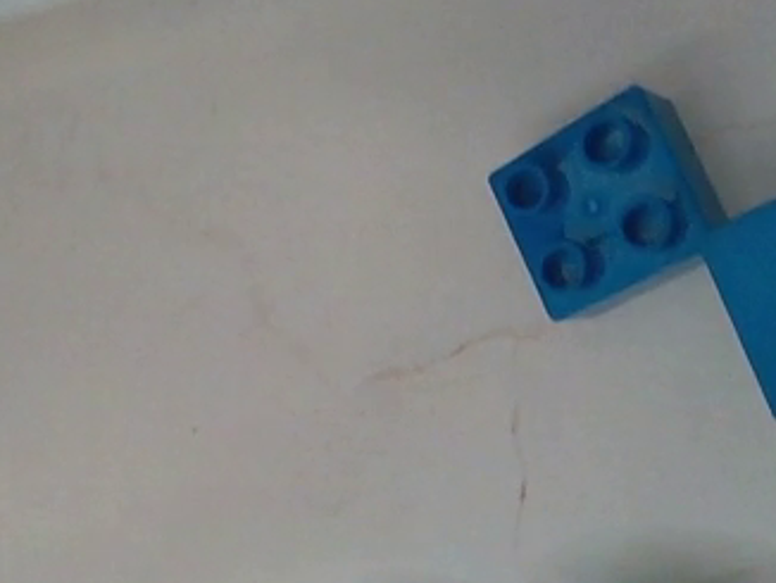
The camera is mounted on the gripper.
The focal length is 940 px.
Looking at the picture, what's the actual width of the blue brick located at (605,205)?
Somewhere near 3.4 centimetres.

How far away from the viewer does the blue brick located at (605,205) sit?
The blue brick located at (605,205) sits about 16.6 centimetres away.

